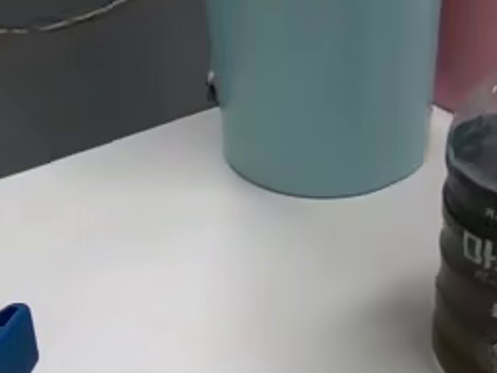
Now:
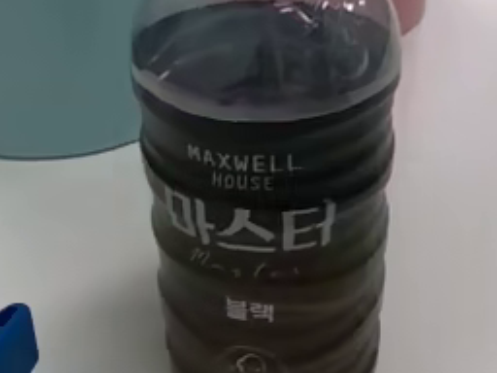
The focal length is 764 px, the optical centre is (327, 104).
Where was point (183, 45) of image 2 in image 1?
[490, 151]
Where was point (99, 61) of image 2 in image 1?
[364, 130]
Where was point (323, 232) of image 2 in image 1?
out of view
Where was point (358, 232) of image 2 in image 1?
out of view
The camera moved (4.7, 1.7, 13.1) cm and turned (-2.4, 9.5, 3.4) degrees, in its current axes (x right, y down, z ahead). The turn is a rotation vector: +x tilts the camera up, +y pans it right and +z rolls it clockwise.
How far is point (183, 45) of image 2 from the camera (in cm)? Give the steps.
In image 1: (490, 151)
Lens distortion: small
Without the rotation = (490, 151) rotated by (2.4, -9.5, -3.4) degrees = (362, 112)
Shift in x = 362 - 183 = 179 px
Pixels from centre = 362 - 327 = 35 px
Depth = (focal length · move right - pixels from centre · move ahead) / shift = (764 · 4.7 - 35 · 13.1) / 179 = (3590.8 - 458.5) / 179 = 3132.3 / 179 = 17.5 cm
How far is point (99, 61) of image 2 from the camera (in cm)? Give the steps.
In image 1: (364, 130)
Lens distortion: small
Without the rotation = (364, 130) rotated by (2.4, -9.5, -3.4) degrees = (237, 100)
Shift in x = 237 - 99 = 138 px
Pixels from centre = 237 - 327 = -90 px
Depth = (focal length · move right - pixels from centre · move ahead) / shift = (764 · 4.7 - (-90) · 13.1) / 138 = (3590.8 - (-1179)) / 138 = 4769.8 / 138 = 34.6 cm
